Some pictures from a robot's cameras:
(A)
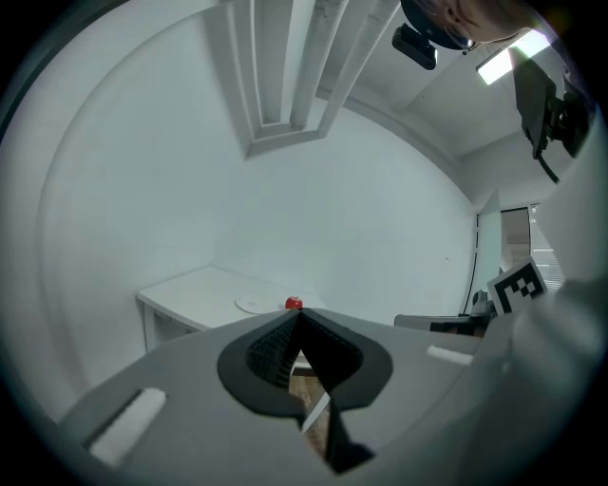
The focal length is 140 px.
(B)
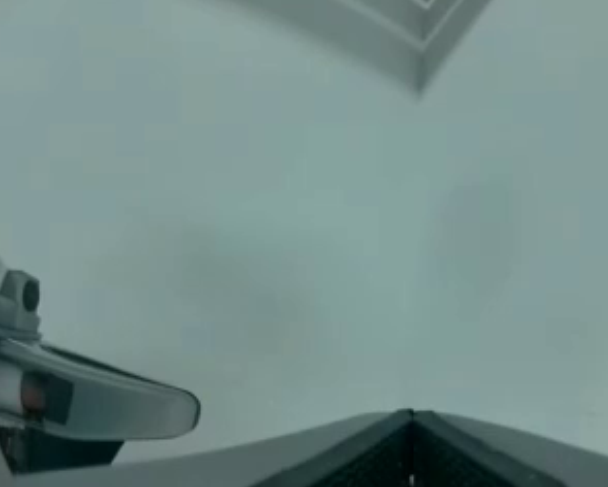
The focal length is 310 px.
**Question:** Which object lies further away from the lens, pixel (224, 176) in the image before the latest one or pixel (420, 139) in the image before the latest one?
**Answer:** Pixel (420, 139) in the image before the latest one.

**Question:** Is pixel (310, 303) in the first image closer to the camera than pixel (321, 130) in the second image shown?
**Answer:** No.

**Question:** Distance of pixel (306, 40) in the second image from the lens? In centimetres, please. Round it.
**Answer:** 63 cm.

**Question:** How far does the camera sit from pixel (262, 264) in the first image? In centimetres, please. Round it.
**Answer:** 94 cm.

